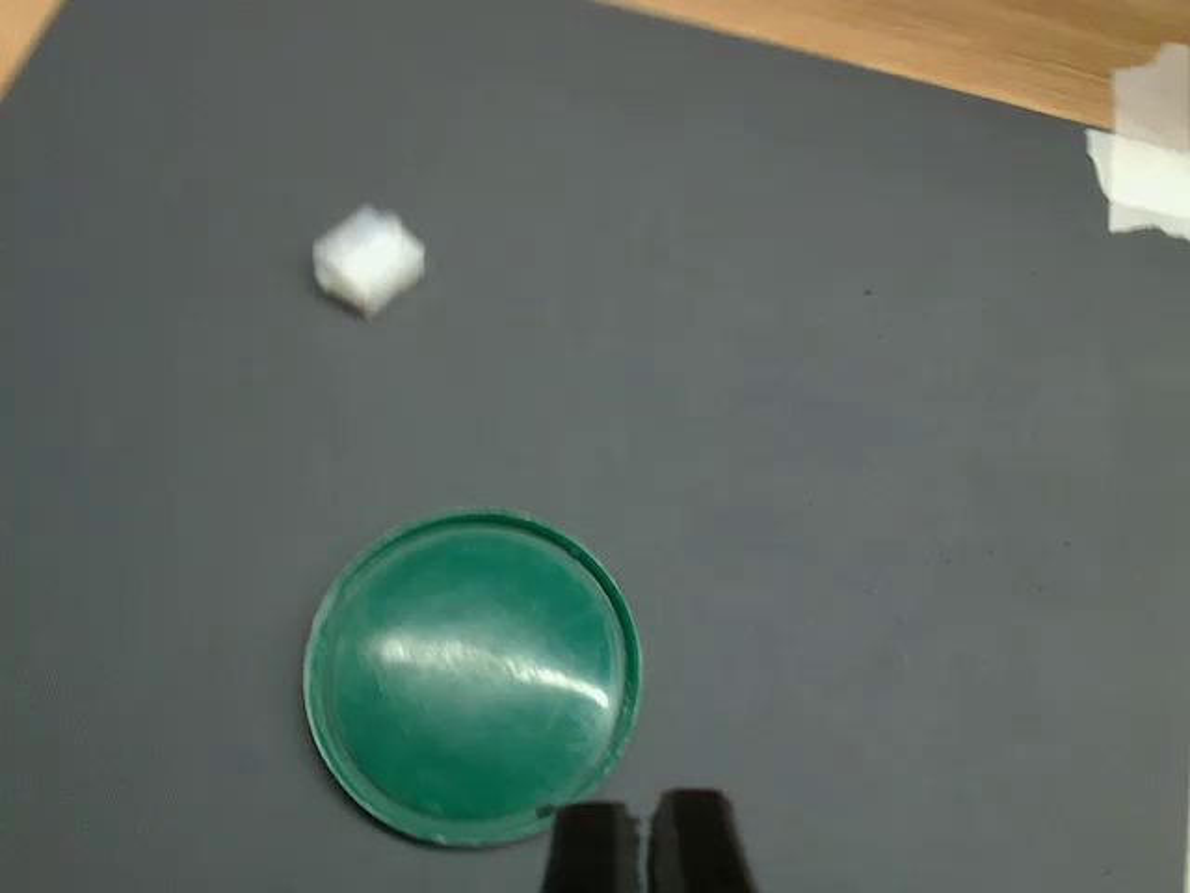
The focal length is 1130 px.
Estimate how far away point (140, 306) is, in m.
0.343
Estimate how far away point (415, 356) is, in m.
0.346
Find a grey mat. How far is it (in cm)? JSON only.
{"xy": [874, 484], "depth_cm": 34.6}
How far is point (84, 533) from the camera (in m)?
0.310
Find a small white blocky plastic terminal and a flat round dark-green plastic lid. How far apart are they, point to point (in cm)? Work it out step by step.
Small white blocky plastic terminal: at (369, 259), depth ≈ 34.7 cm
Flat round dark-green plastic lid: at (473, 674), depth ≈ 30.1 cm
Offset across the image ≈ 12.4 cm
Depth offset = 34.7 - 30.1 = 4.6 cm
Straight-line distance = sqrt(offset across the image^2 + depth offset^2) = sqrt(12.4^2 + 4.6^2) = 13.2 cm
